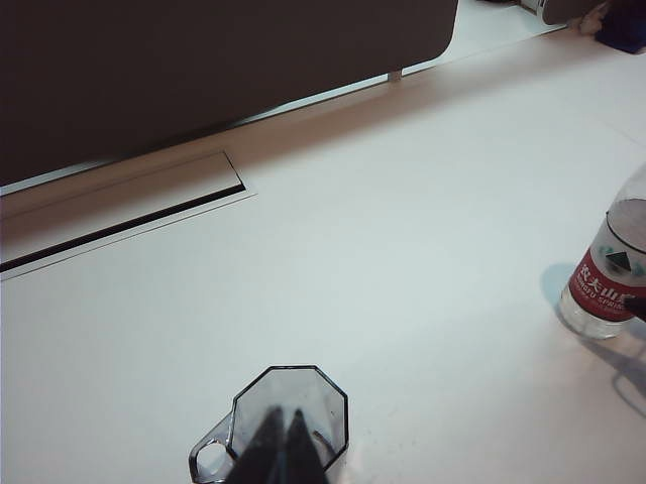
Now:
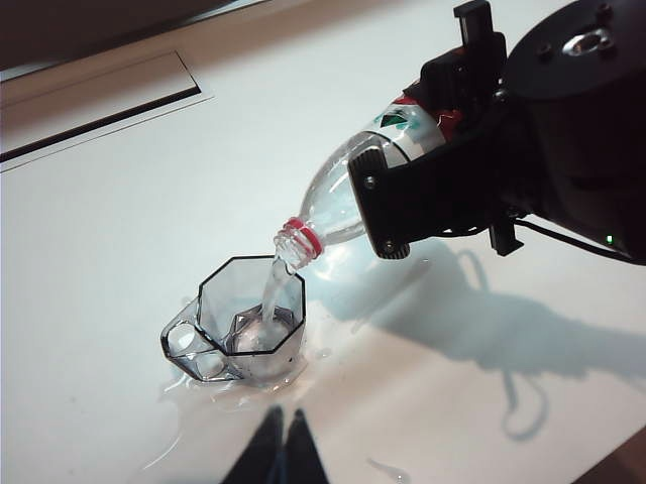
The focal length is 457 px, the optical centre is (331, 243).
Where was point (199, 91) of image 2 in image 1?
[243, 188]
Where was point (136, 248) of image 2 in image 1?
[171, 347]
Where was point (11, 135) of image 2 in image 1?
[62, 229]
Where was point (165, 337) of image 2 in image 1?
[193, 457]
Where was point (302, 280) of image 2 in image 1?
[344, 396]
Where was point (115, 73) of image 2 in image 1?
[166, 171]
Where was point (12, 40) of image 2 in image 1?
[72, 141]
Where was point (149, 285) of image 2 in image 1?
[181, 388]
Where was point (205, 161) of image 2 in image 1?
[245, 257]
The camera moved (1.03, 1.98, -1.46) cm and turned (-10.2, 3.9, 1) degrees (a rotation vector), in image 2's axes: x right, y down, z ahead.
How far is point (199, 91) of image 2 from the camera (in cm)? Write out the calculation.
Same point in image 1: (243, 188)
Lens distortion: small
Without the rotation = (243, 188) rotated by (10.2, -3.9, -1) degrees = (204, 103)
Shift in y = 103 - 91 = 12 px
Pixels from centre = 103 - 243 = -140 px
Depth = (focal length * move down - pixels from centre * move ahead) / shift = (457 * 1.98 - (-140) * (-1.46)) / 12 = (904.86 - 204.4) / 12 = 700.46 / 12 = 58.4 cm
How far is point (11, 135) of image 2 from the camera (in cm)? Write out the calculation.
Same point in image 1: (62, 229)
Lens distortion: small
Without the rotation = (62, 229) rotated by (10.2, -3.9, -1) degrees = (11, 149)
Shift in y = 149 - 135 = 14 px
Pixels from centre = 149 - 243 = -94 px
Depth = (focal length * move down - pixels from centre * move ahead) / shift = (457 * 1.98 - (-94) * (-1.46)) / 14 = (904.86 - 137.24) / 14 = 767.62 / 14 = 54.8 cm
